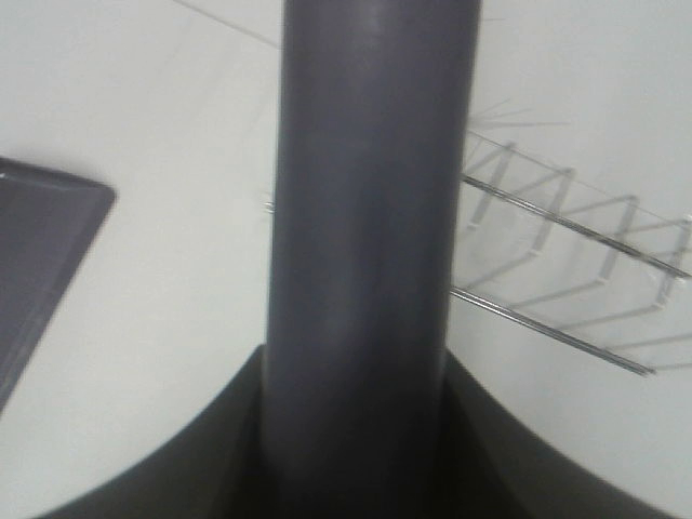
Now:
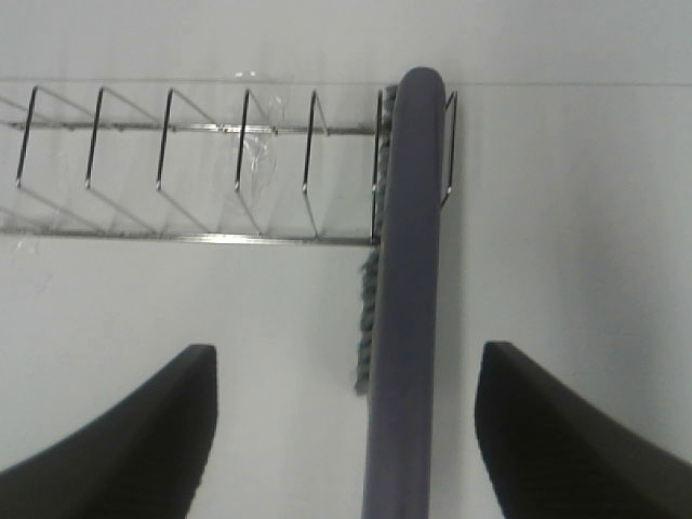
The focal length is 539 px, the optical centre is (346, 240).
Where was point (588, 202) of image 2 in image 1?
out of view
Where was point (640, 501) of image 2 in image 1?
on the gripper
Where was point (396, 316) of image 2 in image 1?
out of view
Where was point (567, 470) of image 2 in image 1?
on the gripper
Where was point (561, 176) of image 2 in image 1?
out of view
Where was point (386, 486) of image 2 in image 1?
out of view
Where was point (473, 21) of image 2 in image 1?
out of view
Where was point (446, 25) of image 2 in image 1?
out of view
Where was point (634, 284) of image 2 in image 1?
out of view
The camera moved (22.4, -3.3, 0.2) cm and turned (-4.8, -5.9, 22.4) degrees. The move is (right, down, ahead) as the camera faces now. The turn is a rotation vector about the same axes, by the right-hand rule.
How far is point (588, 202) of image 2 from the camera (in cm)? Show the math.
Match in image 1: out of view, so can't triangulate
Estimated depth ~ 37.3 cm
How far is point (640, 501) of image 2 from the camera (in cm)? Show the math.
Match in image 1: it moves with the camera, so can't triangulate
Estimated depth ~ 6.3 cm
